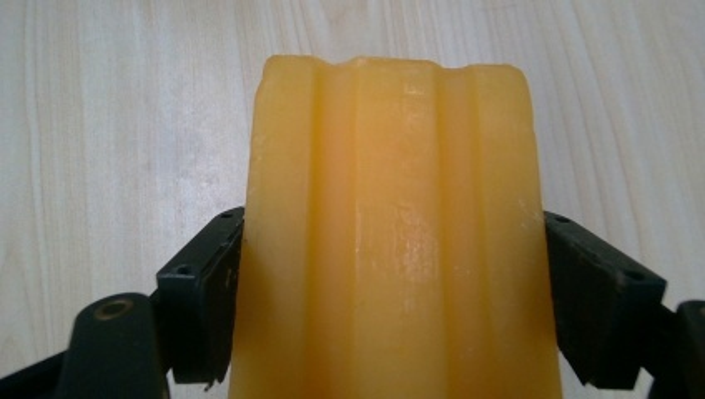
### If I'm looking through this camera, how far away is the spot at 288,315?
7 cm

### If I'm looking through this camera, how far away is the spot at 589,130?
18 cm

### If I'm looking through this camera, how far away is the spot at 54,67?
18 cm

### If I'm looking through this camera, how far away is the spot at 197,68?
19 cm

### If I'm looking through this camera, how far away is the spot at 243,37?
19 cm

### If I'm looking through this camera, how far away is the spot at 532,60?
19 cm

